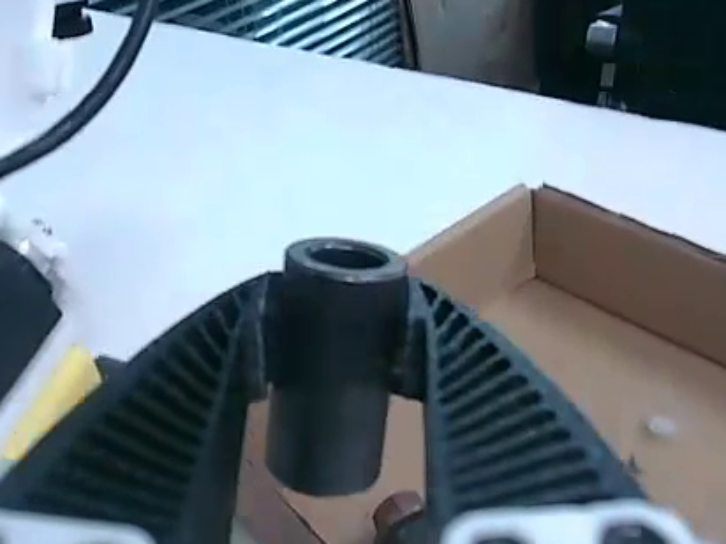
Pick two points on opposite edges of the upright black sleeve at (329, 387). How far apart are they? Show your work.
Actual size ≈ 4.0 cm
Edge pixels: (315, 495), (349, 241)
Apparent size = √((349 − 315)² + (495 − 241)²) = 256 px
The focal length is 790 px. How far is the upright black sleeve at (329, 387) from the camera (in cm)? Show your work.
Depth = focal length × actual size ÷ apparent size = 790 × 4.0 ÷ 256 = 12.3 cm
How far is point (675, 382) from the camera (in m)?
0.272
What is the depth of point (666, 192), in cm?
37.7
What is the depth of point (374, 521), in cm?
22.1
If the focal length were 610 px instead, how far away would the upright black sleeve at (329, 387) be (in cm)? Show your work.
Depth = focal length × actual size ÷ apparent size = 610 × 4.0 ÷ 256 = 9.5 cm
